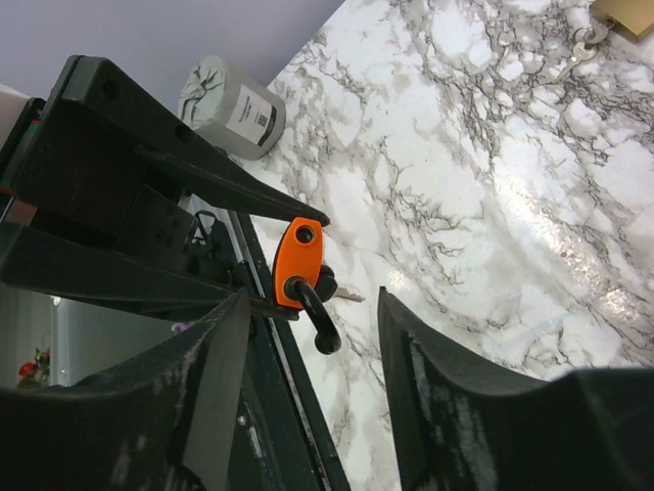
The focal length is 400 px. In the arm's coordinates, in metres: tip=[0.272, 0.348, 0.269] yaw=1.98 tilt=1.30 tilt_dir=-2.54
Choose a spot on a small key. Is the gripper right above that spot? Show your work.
Small key: pixel (582, 53)
Where the gripper would land: (492, 354)
Gap right in the picture: about 0.122 m
Gap up in the picture: about 0.253 m
Picture right, in the arm's axes = (cos(yaw), sin(yaw)) = (cos(1.98), sin(1.98)) = (-0.398, 0.917)
Picture up, in the arm's axes = (-sin(yaw), cos(yaw)) = (-0.917, -0.398)
Move = gap right * picture right + gap up * picture up = 0.122 * (-0.398, 0.917) + 0.253 * (-0.917, -0.398) = (-0.281, 0.011) m
New position = tip + move = (0.272, 0.348) + (-0.281, 0.011) = (-0.009, 0.359) m
Distance to move = sqrt((-0.281)^2 + 0.011^2) = 0.281 m
Lined up (within 0.02 m)? 0.281 >= 0.02, so no
